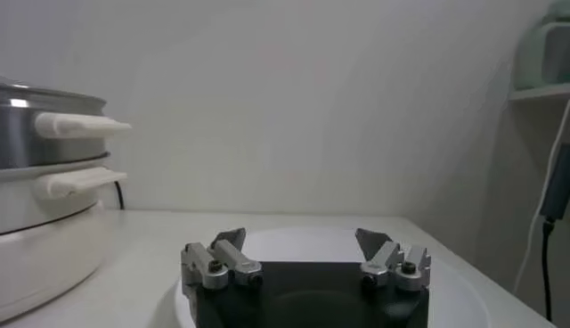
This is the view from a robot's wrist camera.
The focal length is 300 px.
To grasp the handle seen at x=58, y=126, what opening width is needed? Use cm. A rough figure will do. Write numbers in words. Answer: Two centimetres
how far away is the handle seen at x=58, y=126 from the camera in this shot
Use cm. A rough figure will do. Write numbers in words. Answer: Twenty-seven centimetres
